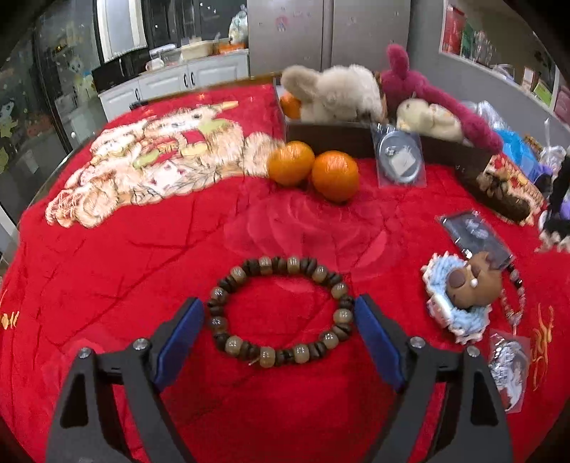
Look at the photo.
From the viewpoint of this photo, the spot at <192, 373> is 0.09 meters away.
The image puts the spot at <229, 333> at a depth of 0.11 meters.
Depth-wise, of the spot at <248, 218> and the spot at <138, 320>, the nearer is the spot at <138, 320>.
